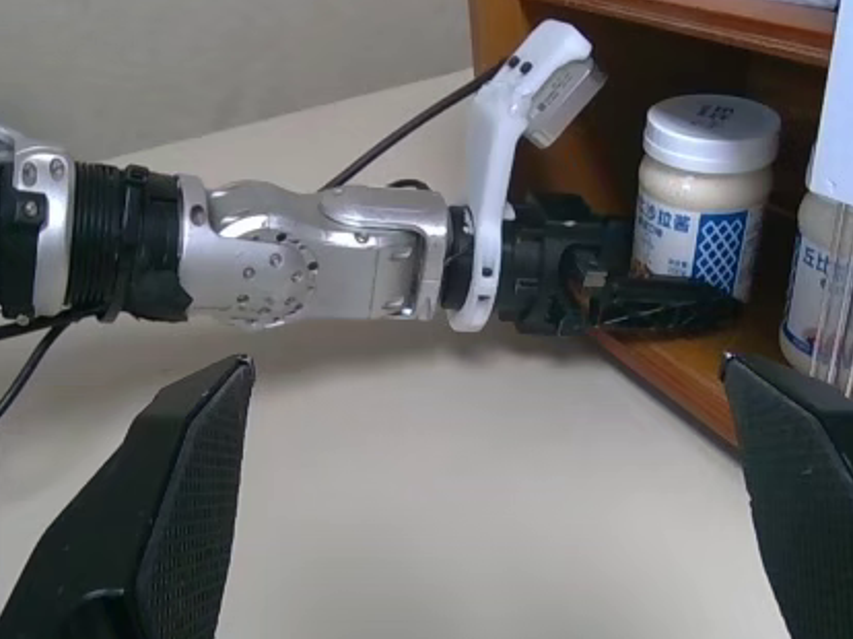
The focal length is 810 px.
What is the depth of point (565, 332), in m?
0.360
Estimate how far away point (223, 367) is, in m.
0.104
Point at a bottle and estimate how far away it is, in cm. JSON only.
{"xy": [709, 145], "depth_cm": 31.7}
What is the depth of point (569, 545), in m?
0.299
